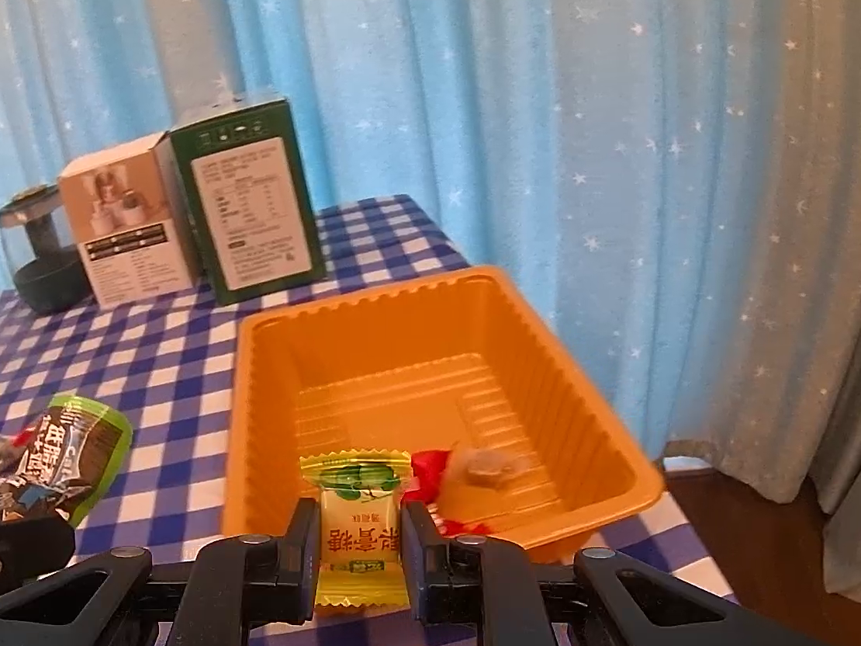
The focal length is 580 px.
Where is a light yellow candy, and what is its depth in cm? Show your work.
Position in the image: (358, 529)
Opposite edges: (356, 449), (356, 607)
Size in pixels = 607 - 449 = 158 px
Real size ≈ 3.9 cm
Distance from the camera = focal length * real size / size in pixels = 580 * 3.9 / 158 = 14.3 cm
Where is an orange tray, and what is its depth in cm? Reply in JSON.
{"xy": [587, 397], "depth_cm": 31.1}
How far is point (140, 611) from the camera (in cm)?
8.0
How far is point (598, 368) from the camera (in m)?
1.013
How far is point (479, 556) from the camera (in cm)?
9.3
